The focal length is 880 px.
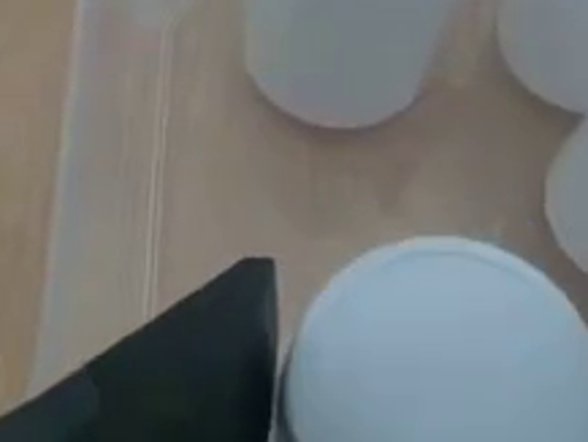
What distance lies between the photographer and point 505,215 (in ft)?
0.60

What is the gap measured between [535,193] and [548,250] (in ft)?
0.04

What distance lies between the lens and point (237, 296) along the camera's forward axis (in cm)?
9.4

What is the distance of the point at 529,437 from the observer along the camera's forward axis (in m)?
0.09

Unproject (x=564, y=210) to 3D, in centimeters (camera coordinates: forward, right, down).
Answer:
(17.2, 5.4, -0.2)

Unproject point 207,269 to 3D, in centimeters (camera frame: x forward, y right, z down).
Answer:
(17.5, -1.6, 0.9)

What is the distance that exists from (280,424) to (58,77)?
118 mm

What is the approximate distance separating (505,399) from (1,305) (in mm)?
109

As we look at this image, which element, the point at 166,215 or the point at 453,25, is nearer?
the point at 166,215

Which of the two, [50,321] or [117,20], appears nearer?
[50,321]

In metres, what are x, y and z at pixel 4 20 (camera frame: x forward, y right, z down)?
(0.195, -0.062, -0.044)

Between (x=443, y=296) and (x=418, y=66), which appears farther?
(x=418, y=66)

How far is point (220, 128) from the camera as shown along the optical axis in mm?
188

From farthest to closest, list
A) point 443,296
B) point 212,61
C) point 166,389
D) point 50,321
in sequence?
point 212,61 → point 50,321 → point 443,296 → point 166,389

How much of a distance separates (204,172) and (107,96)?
0.089 ft

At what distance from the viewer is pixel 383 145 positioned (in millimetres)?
189

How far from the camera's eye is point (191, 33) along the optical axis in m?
0.20

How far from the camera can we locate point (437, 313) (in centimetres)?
9.7

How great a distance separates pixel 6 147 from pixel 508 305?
0.12m

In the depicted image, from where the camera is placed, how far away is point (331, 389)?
0.09 metres

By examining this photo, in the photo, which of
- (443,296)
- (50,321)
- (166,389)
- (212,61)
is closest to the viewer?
(166,389)

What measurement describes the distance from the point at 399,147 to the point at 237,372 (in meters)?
0.11

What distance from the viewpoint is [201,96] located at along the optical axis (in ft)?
0.62
